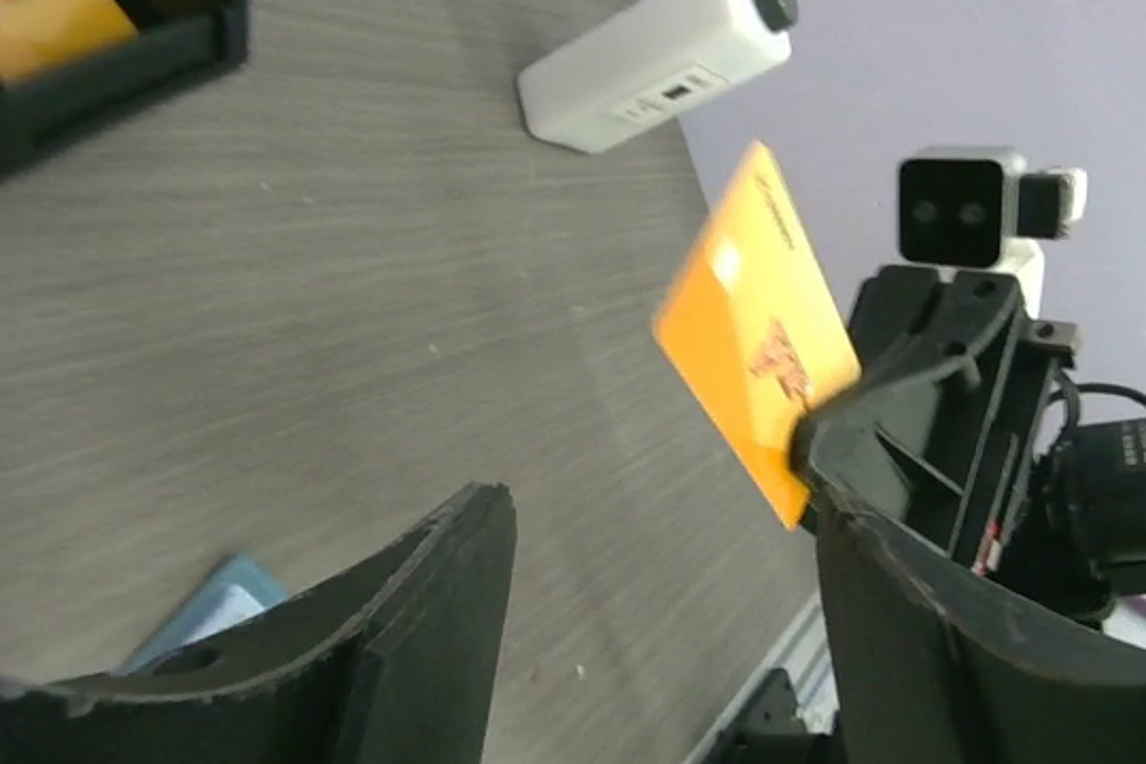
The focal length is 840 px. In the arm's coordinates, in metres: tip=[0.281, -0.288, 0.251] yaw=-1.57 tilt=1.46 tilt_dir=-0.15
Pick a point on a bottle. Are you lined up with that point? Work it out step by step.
Bottle: at (709, 30)
Spot straight below the gripper: (85, 660)
Gap right in the picture ≈ 0.151 m
Gap up in the picture ≈ 0.352 m
Picture right, in the arm's axes = (cos(yaw), sin(yaw)) = (cos(-1.57), sin(-1.57)) = (0.001, -1.000)
Picture up, in the arm's axes = (-sin(yaw), cos(yaw)) = (1.000, 0.001)
Move = gap right * picture right + gap up * picture up = 0.151 * (0.001, -1.000) + 0.352 * (1.000, 0.001) = (0.352, -0.151) m
New position = tip + move = (0.281, -0.288) + (0.352, -0.151) = (0.633, -0.439) m
Length of the move = sqrt(0.352^2 + (-0.151)^2) = 0.383 m
Lined up (within 0.02 m)? 0.383 >= 0.02, so no
